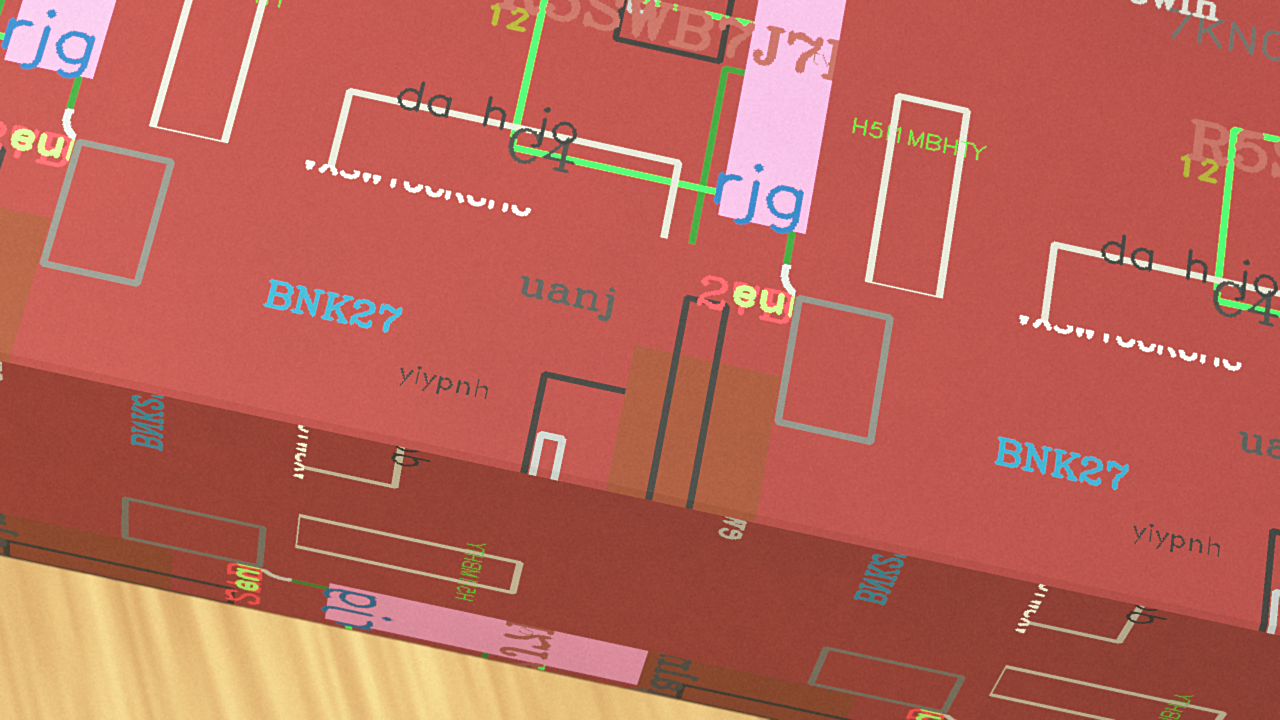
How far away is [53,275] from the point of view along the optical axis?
458 mm

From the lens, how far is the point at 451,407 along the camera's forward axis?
45.6cm

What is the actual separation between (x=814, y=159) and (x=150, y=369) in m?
0.094

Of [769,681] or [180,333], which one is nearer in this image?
[180,333]

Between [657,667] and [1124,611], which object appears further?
[657,667]

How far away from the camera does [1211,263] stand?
0.482 meters

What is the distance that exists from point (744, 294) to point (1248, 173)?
0.243 feet

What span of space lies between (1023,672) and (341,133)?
116 millimetres

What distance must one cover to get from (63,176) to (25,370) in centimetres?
2.8

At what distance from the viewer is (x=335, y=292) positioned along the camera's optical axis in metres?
0.462

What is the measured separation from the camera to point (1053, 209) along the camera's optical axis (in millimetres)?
482

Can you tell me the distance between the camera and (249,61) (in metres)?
0.477

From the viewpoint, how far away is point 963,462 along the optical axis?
0.462m

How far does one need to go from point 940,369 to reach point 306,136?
89 millimetres

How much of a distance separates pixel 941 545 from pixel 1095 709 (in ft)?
0.146

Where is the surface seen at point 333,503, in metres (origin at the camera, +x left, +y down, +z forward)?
(0.040, 0.019, 0.471)

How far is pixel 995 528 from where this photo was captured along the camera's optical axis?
1.503 ft

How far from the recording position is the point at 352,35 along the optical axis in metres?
0.481

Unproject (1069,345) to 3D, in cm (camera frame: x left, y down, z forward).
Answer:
(-5.7, -0.2, 47.3)

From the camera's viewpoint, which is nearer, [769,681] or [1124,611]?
[1124,611]

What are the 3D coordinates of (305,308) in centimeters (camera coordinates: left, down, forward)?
(4.3, -0.7, 46.0)
